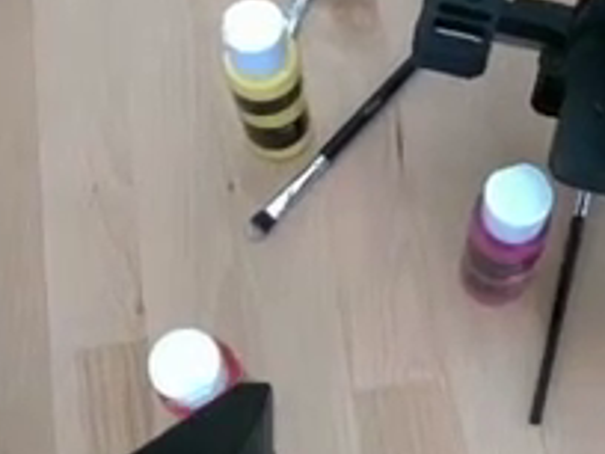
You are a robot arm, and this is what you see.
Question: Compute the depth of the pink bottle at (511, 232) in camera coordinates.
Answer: Approximately 373 millimetres.

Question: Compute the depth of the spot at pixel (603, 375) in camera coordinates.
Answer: Approximately 441 millimetres.

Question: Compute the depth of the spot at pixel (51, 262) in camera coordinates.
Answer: Approximately 490 millimetres.

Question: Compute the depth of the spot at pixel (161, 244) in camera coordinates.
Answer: Approximately 487 millimetres.

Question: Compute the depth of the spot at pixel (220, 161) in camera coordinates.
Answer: Approximately 500 millimetres.

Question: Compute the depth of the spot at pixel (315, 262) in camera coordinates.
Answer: Approximately 476 millimetres.

